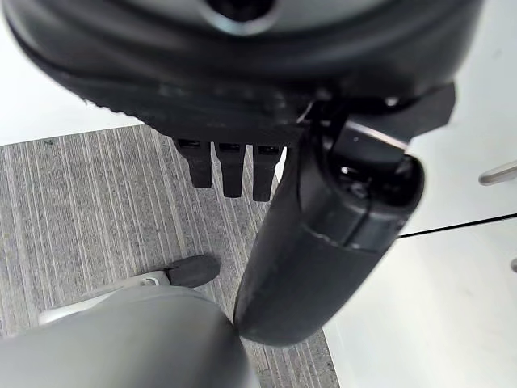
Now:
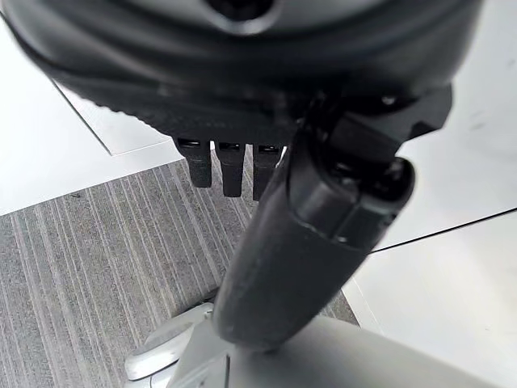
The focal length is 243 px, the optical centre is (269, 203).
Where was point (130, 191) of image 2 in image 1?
[105, 147]
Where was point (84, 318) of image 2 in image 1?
[40, 267]
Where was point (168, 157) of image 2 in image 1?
hidden
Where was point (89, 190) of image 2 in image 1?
[62, 138]
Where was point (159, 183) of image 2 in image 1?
[137, 142]
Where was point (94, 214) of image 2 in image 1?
[65, 164]
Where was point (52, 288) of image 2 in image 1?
[12, 233]
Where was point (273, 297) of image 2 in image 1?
on the gripper
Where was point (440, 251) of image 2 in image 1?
[402, 256]
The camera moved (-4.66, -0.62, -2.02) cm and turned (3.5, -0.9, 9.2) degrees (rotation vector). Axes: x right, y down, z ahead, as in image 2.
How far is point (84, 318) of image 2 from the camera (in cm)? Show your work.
In image 1: (40, 267)
Lens distortion: small
Without the rotation = (40, 267) rotated by (-3.5, 0.9, -9.2) degrees = (56, 318)
Disparity in x = 56 - 84 = -28 px
Pixels from centre = 56 - 269 = -213 px
Depth = (focal length * move right - pixels from centre * move ahead) / disparity = (243 * (-4.66) - (-213) * (-2.02)) / (-28) = (-1132.38 - 430.26) / (-28) = -1562.64 / (-28) = 55.8 cm
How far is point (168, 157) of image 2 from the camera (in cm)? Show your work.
In image 1: hidden, so can't triangulate
Depth ~ 64.0 cm
